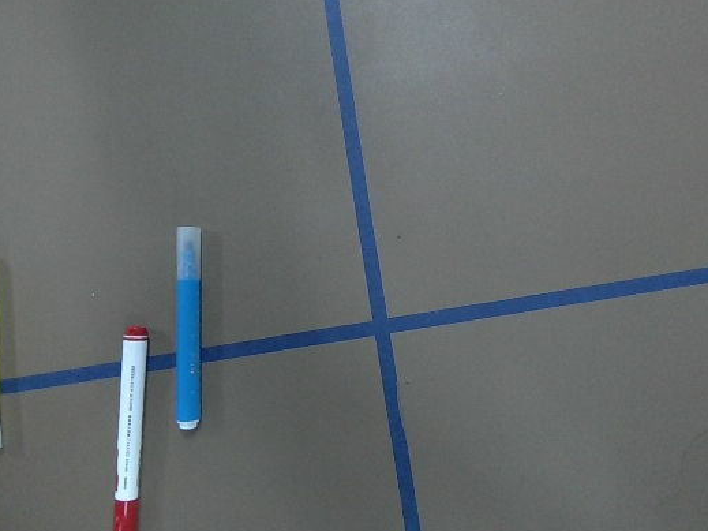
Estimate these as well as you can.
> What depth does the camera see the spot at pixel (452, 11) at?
Around 41.8 centimetres.
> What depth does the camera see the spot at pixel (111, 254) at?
Around 42.5 centimetres.
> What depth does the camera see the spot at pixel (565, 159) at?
Around 41.1 centimetres.
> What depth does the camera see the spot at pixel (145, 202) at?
Around 42.5 centimetres.
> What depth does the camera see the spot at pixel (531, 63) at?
Around 41.4 centimetres.
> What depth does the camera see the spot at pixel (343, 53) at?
Around 42.1 centimetres.
